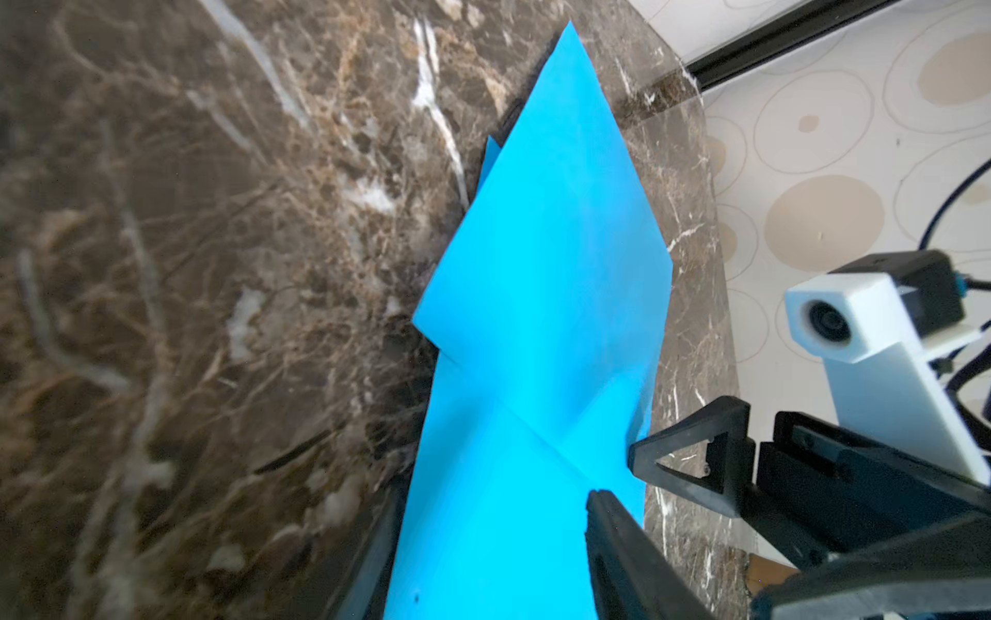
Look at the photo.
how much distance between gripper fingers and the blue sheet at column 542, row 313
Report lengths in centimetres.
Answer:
8.1
